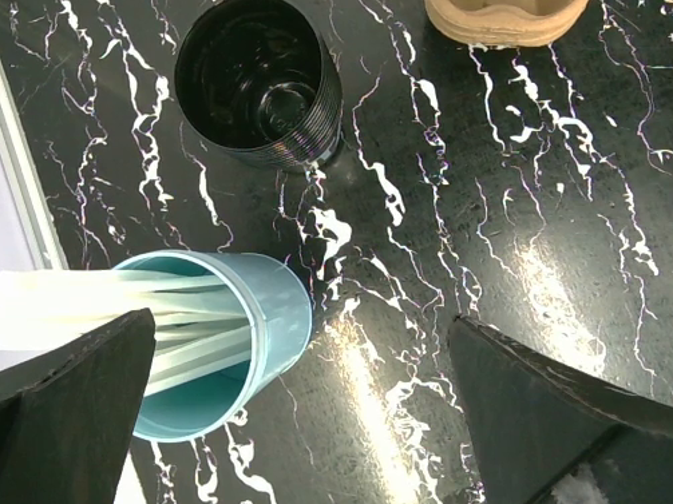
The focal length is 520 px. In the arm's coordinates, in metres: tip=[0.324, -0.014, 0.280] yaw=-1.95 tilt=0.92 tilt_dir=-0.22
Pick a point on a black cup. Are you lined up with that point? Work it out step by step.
Black cup: at (256, 74)
Where the gripper would land if it went straight down: (370, 296)
Error right in the picture ~ -0.074 m
Error up in the picture ~ 0.153 m
Picture right, in the arm's axes = (cos(yaw), sin(yaw)) = (cos(-1.95), sin(-1.95)) = (-0.370, -0.929)
Picture up, in the arm's axes = (-sin(yaw), cos(yaw)) = (0.929, -0.370)
Move = error right * picture right + error up * picture up = -0.074 * (-0.370, -0.929) + 0.153 * (0.929, -0.370) = (0.170, 0.012) m
Target = tip + move = (0.324, -0.014) + (0.170, 0.012) = (0.494, -0.002) m
Length of the move = sqrt(0.170**2 + 0.012**2) = 0.170 m
Lined up (within 0.02 m)? 0.170 >= 0.02, so no
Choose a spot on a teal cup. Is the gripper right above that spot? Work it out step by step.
Teal cup: at (181, 413)
Where the gripper would land if it went straight down: (370, 296)
Error right in the picture ~ -0.104 m
Error up in the picture ~ -0.068 m
Picture right, in the arm's axes = (cos(yaw), sin(yaw)) = (cos(-1.95), sin(-1.95)) = (-0.370, -0.929)
Picture up, in the arm's axes = (-sin(yaw), cos(yaw)) = (0.929, -0.370)
Move = error right * picture right + error up * picture up = -0.104 * (-0.370, -0.929) + (-0.068) * (0.929, -0.370) = (-0.025, 0.122) m
Target = tip + move = (0.324, -0.014) + (-0.025, 0.122) = (0.299, 0.108) m
Length of the move = sqrt((-0.025)**2 + 0.122**2) = 0.125 m
Lined up (within 0.02 m)? 0.125 >= 0.02, so no
